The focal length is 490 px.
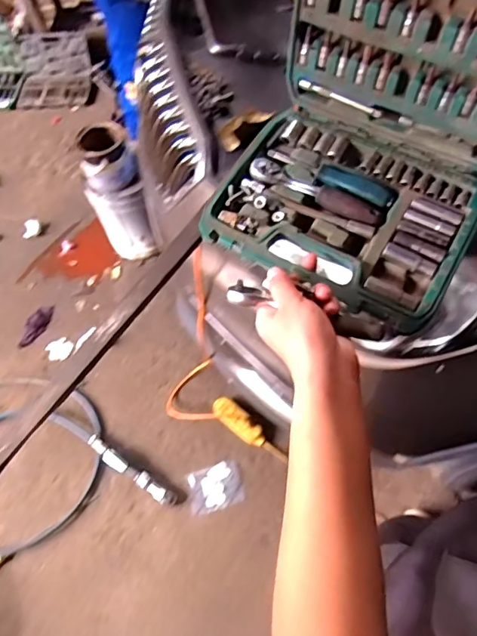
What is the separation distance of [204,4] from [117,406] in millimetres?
1105

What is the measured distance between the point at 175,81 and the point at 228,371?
24.64 inches

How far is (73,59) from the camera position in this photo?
2.273 m

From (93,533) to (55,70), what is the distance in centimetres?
204.4

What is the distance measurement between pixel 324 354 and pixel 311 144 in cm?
27.3

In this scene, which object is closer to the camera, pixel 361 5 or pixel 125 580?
pixel 361 5

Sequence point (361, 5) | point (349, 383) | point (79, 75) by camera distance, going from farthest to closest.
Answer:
1. point (79, 75)
2. point (361, 5)
3. point (349, 383)

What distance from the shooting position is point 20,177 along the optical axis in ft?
6.641

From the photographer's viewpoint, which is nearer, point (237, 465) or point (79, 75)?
point (237, 465)

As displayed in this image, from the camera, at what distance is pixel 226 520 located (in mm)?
1391

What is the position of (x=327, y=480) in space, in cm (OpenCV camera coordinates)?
(6.3, 11.6, 35.1)

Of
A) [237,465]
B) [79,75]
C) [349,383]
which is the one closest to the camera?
[349,383]

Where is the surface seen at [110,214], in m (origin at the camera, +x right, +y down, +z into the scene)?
(-0.434, -0.350, 1.668)

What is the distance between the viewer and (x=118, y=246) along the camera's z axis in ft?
5.958

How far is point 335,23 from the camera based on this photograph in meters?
0.481

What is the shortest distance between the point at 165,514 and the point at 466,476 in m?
0.800

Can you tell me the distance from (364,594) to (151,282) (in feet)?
1.771

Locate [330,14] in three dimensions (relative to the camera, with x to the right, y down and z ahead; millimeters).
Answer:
(90, -296, 479)

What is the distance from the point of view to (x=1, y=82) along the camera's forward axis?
92.45 inches

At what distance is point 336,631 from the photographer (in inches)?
12.17

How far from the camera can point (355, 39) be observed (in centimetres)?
48.4

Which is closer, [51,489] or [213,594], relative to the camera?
[213,594]

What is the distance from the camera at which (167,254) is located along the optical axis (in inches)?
29.83
